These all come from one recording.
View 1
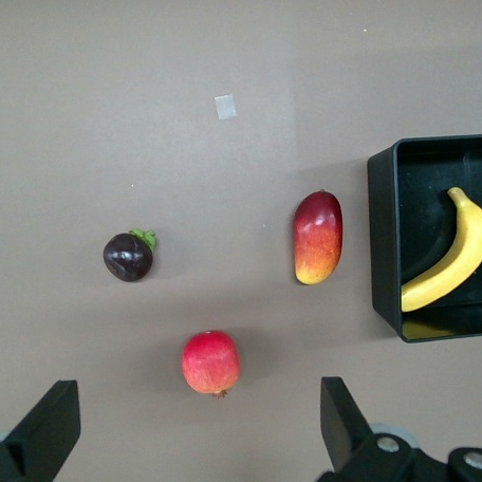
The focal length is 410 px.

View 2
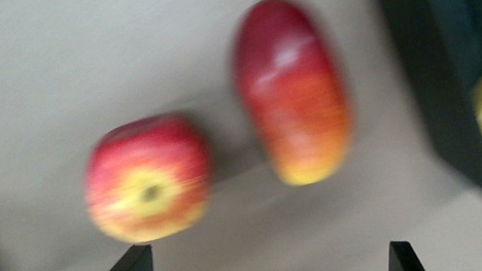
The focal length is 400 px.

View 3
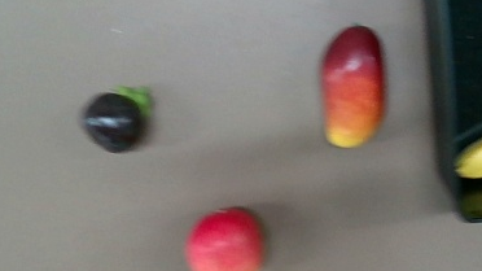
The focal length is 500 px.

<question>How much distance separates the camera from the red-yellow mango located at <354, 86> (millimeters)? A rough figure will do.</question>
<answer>479 mm</answer>
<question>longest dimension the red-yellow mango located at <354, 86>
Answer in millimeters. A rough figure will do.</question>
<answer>120 mm</answer>
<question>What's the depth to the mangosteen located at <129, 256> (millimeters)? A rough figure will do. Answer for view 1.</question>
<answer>497 mm</answer>
